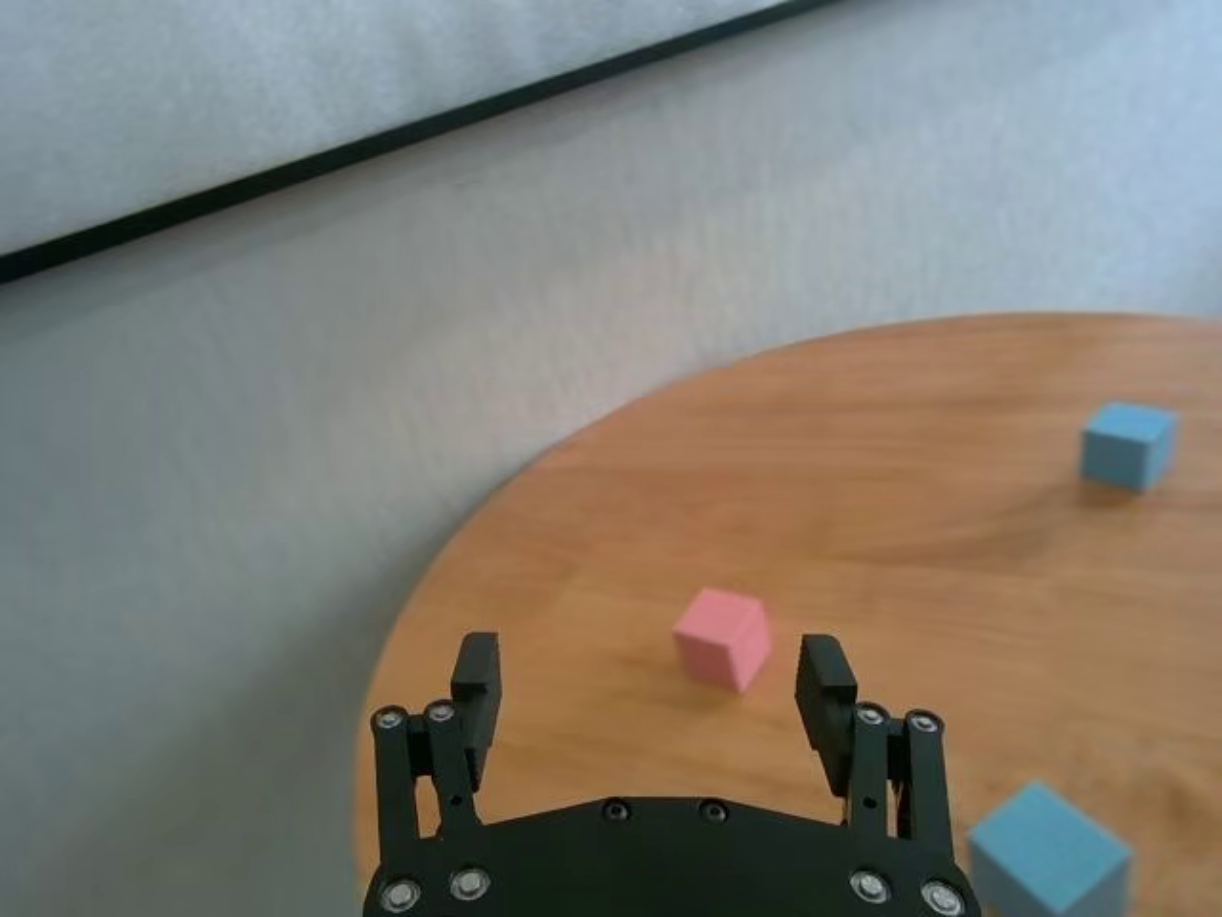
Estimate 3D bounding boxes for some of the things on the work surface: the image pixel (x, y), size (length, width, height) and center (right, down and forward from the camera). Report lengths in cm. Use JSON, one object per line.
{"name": "pink cube", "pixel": [724, 639], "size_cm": [3.2, 3.2, 3.1], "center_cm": [5.2, 8.5, 33.6]}

